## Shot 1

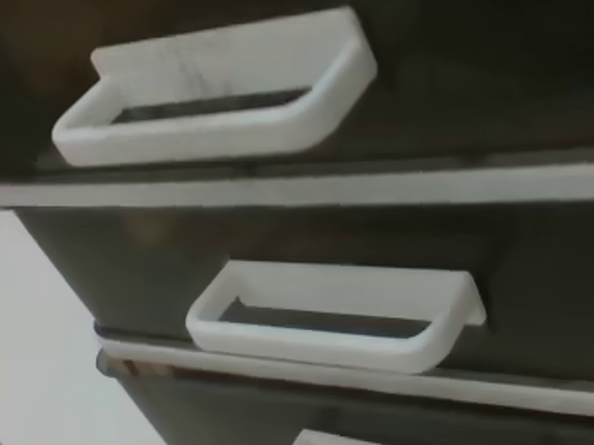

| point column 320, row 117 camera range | 265mm. |
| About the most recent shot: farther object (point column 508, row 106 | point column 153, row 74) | Point column 153, row 74. |
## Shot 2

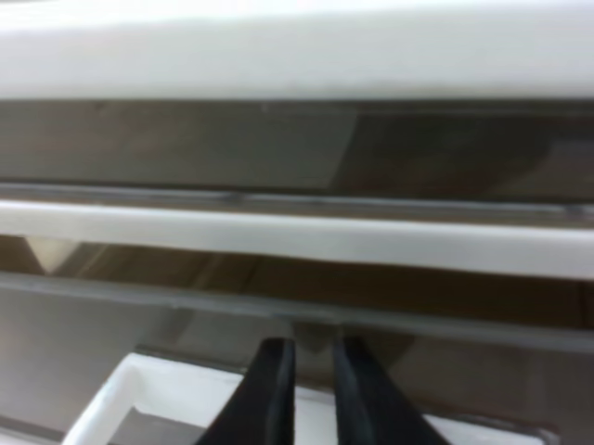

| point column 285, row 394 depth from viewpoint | 97mm. |
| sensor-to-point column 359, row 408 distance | 88mm. |
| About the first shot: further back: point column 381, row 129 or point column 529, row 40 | Point column 381, row 129. |
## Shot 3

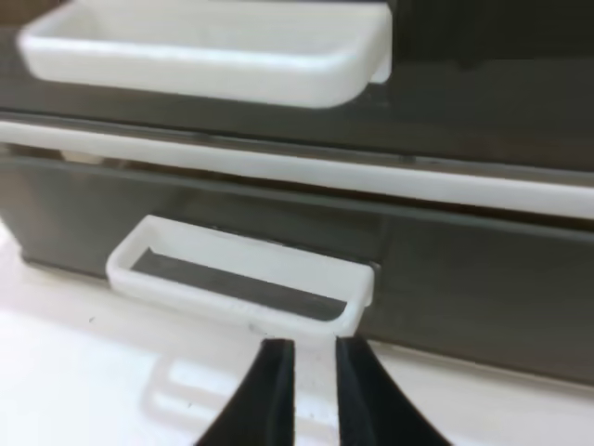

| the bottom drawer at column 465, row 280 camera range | 213mm. |
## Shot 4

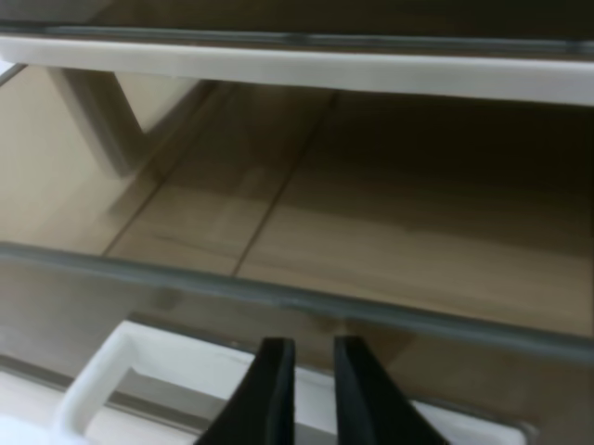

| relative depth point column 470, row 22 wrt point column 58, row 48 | -47mm. |
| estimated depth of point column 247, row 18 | 176mm. |
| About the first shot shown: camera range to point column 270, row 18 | 269mm. |
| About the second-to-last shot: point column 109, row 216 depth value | 258mm. |
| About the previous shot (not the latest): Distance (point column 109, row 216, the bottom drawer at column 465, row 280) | 158mm. |
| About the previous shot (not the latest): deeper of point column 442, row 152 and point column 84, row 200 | Point column 84, row 200. |
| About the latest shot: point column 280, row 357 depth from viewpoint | 105mm. |
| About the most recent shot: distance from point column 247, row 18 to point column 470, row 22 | 67mm. |
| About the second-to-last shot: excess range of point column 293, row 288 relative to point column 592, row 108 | 66mm. |
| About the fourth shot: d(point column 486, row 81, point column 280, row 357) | 92mm. |
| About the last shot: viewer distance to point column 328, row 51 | 160mm. |
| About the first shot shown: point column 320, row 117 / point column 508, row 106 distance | 48mm. |
